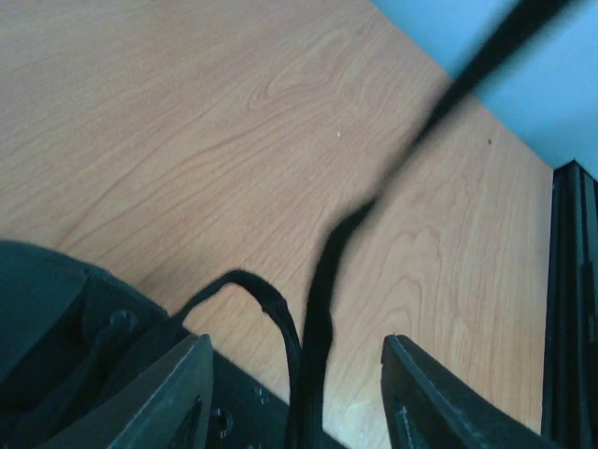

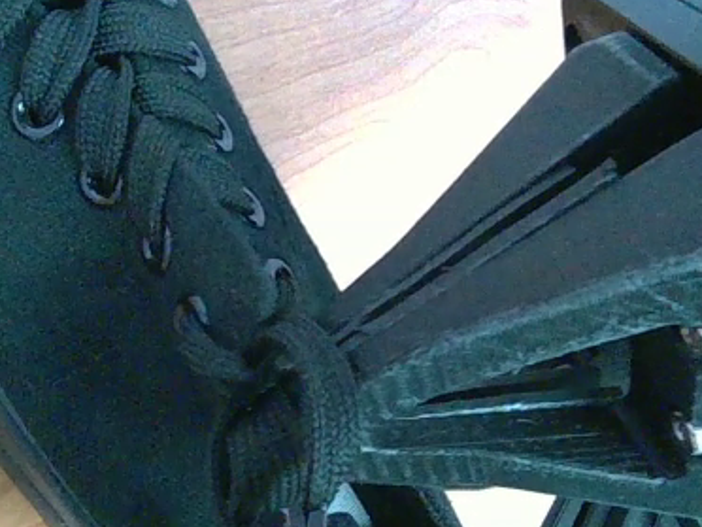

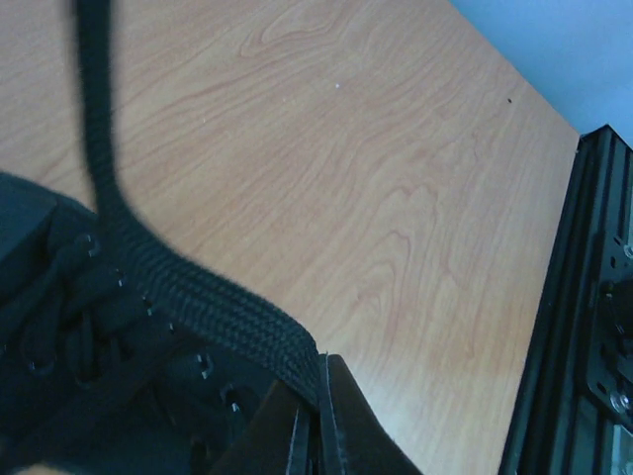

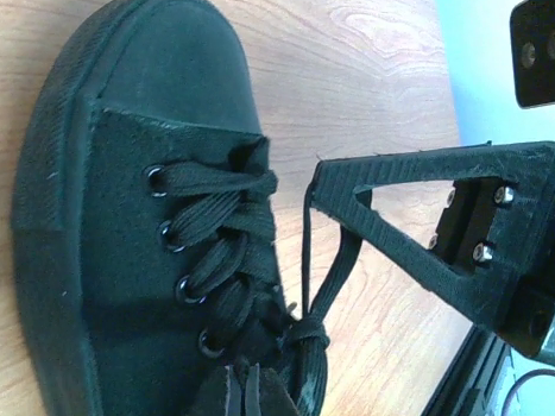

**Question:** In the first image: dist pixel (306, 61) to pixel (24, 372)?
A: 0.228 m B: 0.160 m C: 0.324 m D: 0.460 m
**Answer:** C

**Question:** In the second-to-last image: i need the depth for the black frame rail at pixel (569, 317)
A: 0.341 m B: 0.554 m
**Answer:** A

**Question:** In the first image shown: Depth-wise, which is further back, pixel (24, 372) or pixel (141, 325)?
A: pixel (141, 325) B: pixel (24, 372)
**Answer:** A

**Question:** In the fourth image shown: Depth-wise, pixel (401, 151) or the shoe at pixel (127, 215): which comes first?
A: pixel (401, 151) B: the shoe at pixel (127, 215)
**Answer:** B

